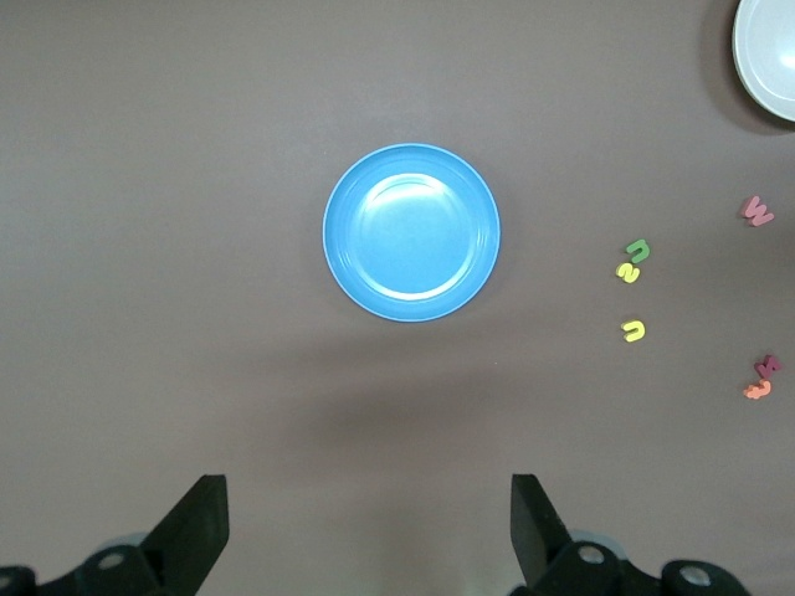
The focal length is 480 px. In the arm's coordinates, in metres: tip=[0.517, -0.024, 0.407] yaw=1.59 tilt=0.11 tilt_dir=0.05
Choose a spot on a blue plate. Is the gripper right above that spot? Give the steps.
Blue plate: pixel (413, 217)
Going straight down, the gripper lands at: (391, 289)
Gap right in the image ≈ 0.027 m
Gap up in the image ≈ 0.082 m
Image right, in the arm's axes = (cos(yaw), sin(yaw)) = (cos(1.59), sin(1.59)) = (-0.019, 1.000)
Image up, in the arm's axes = (-sin(yaw), cos(yaw)) = (-1.000, -0.019)
Move = gap right × image right + gap up × image up = 0.027 × (-0.019, 1.000) + 0.082 × (-1.000, -0.019) = (-0.083, 0.025) m
New position = tip + move = (0.517, -0.024) + (-0.083, 0.025) = (0.434, 0.001) m
Distance to move = √((-0.083)² + 0.025²) = 0.087 m
Lined up (within 0.02 m)? 0.087 ≥ 0.02, so no
